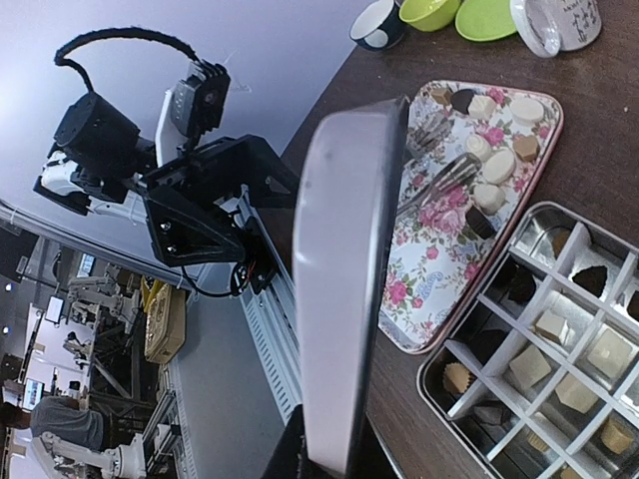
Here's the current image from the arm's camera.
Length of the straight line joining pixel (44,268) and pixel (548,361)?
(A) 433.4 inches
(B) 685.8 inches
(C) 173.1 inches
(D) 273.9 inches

C

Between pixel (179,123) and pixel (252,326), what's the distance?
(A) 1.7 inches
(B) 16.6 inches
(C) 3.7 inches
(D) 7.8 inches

B

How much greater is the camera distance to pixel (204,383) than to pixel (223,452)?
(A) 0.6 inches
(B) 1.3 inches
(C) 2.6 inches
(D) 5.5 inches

D

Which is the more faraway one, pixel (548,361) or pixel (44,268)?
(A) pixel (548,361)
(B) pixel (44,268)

B

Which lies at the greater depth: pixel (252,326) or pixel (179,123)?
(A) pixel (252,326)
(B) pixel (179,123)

A

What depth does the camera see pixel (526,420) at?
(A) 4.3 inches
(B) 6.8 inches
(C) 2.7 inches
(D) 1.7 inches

B

